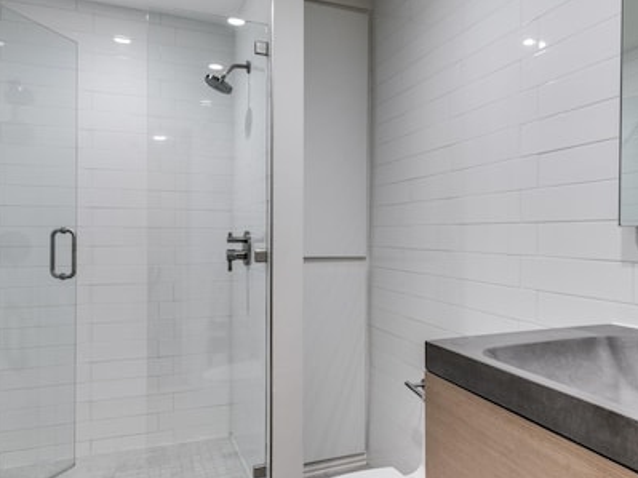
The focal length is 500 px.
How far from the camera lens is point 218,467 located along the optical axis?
2.34 meters

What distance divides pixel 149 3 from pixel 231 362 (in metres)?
1.91

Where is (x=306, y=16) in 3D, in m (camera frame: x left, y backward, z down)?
(0.06, -2.62, -1.16)

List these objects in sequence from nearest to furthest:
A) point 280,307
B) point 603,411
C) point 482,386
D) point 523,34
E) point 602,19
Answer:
point 603,411
point 482,386
point 602,19
point 523,34
point 280,307

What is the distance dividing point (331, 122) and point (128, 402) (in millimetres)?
1711

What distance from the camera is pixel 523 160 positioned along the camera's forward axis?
1.54m

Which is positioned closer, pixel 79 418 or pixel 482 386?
pixel 482 386

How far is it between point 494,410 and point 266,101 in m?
1.73

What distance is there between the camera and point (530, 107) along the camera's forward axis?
151cm

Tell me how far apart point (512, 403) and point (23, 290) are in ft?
7.06

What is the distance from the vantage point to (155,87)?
7.77ft

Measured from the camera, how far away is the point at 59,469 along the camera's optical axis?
2.31 meters

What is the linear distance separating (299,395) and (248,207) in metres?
0.87

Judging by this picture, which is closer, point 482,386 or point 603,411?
point 603,411

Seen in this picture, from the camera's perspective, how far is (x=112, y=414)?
8.18 feet

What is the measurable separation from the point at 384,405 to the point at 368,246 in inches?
32.1

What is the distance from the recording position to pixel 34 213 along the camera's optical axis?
226 cm

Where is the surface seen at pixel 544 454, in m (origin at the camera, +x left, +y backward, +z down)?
(-0.33, -0.72, 0.32)

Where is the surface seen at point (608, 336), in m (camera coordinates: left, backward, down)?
(-0.67, -1.10, 0.22)

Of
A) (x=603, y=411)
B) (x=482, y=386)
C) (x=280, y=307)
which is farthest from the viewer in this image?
(x=280, y=307)

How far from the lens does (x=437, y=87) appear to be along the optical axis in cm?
205

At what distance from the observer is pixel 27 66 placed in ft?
7.36

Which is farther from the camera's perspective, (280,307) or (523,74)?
(280,307)
